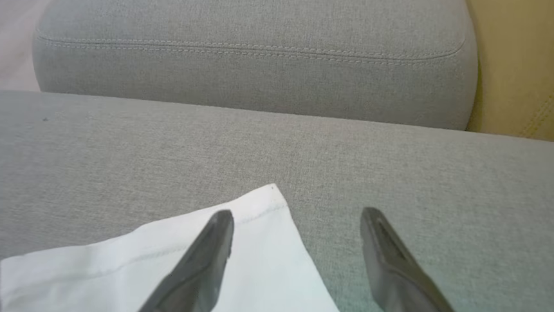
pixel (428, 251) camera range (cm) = 14
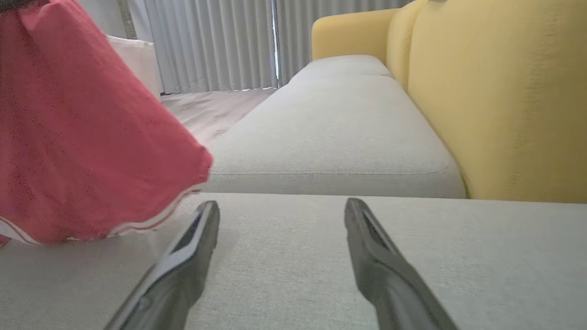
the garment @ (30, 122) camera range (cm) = 25
